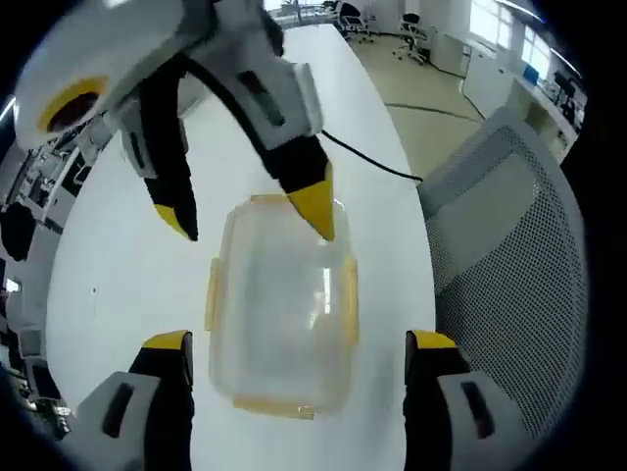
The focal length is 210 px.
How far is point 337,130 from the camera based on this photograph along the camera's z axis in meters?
0.32

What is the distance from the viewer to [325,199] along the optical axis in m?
0.10

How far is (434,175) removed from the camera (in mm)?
227

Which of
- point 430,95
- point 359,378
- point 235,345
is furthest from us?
point 430,95

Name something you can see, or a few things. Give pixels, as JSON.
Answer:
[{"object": "clear plastic container", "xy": [282, 309]}, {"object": "white table", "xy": [119, 284]}, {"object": "grey mesh chair", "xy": [509, 245]}, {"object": "black cable", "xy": [378, 164]}]

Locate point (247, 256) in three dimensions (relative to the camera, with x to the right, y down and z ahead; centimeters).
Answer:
(-7.3, 2.4, 24.3)

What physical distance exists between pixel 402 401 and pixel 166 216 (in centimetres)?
28.1

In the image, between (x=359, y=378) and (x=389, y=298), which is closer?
(x=359, y=378)

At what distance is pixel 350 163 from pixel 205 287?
25.9cm

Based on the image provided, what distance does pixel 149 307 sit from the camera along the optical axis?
0.746 feet

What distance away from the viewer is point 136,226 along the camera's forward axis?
0.30 meters

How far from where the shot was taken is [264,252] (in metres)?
0.24

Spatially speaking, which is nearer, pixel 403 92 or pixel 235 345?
pixel 235 345

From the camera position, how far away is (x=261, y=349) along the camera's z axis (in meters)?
0.20

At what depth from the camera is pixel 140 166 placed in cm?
9.7

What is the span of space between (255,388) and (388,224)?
244mm

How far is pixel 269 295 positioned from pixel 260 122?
188 millimetres

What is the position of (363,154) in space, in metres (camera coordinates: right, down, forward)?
(0.085, -0.123, 0.288)
